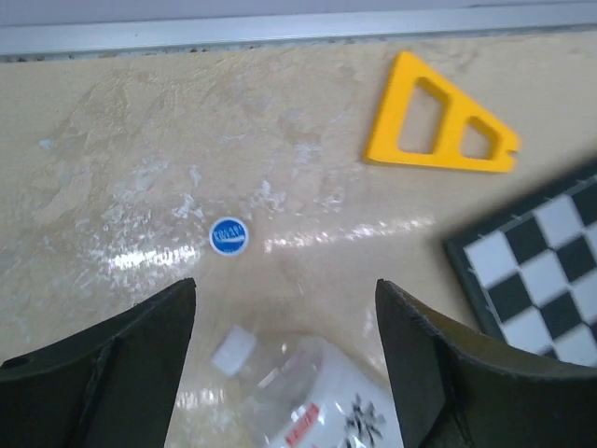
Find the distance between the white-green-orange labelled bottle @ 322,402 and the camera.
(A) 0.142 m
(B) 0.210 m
B
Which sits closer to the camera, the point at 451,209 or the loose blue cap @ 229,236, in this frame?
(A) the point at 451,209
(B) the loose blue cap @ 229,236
B
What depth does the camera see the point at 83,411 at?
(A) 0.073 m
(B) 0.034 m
A
